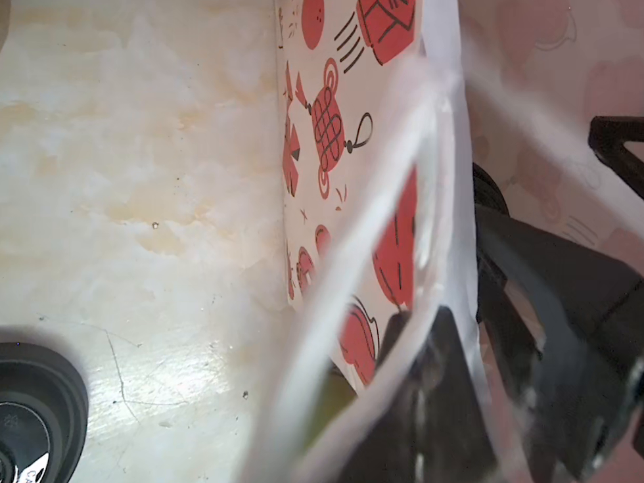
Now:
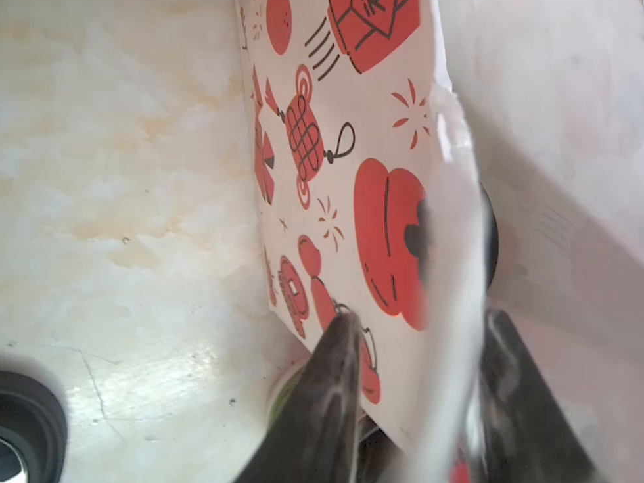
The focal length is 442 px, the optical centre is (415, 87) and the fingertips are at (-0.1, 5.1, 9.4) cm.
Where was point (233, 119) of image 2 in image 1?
[261, 115]
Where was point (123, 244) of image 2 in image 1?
[153, 229]
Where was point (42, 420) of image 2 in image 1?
[67, 395]
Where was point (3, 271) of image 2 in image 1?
[41, 246]
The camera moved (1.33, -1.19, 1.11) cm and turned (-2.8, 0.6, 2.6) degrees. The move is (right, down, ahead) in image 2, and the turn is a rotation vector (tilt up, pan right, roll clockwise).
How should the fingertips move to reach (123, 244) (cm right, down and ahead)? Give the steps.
Match in image 1: (153, 229)
Lens distortion: small
Corrected for the turn = (153, 229) rotated by (2.8, -0.6, -2.6) degrees = (157, 218)
Shift in x = 157 − 123 = 34 px
Pixels from centre = 157 − 415 = -258 px
Depth = (focal length × move right − pixels from centre × move ahead) / shift = (442 × 1.33 − (-258) × 1.11) / 34 = (587.86 − (-286.38)) / 34 = 874.24 / 34 = 25.7 cm
Right of the camera ≈ -17.0 cm
Down from the camera ≈ 8.6 cm
From the fingertips = (right, down, depth) − fingertips = (-17.0, 8.6, 25.7) − (-0.1, 5.1, 9.4) = (-16.9, 3.5, 16.3) cm
If I closed now, would that point be between the fingertips? no
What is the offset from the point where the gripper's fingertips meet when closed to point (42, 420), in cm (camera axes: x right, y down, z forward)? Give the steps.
Match in image 1: (67, 395)
Lens distortion: small
Corrected for the turn = (67, 395) rotated by (2.8, -0.6, -2.6) degrees = (85, 381)
Shift in x = 85 − 42 = 43 px
Pixels from centre = 85 − 415 = -330 px
Depth = (focal length × move right − pixels from centre × move ahead) / shift = (442 × 1.33 − (-330) × 1.11) / 43 = (587.86 − (-366.3)) / 43 = 954.16 / 43 = 22.2 cm
Right of the camera ≈ -18.8 cm
Down from the camera ≈ 15.7 cm
From the fingertips = (right, down, depth) − fingertips = (-18.8, 15.7, 22.2) − (-0.1, 5.1, 9.4) = (-18.7, 10.6, 12.8) cm
If I closed now, would that point be between the fingertips? no
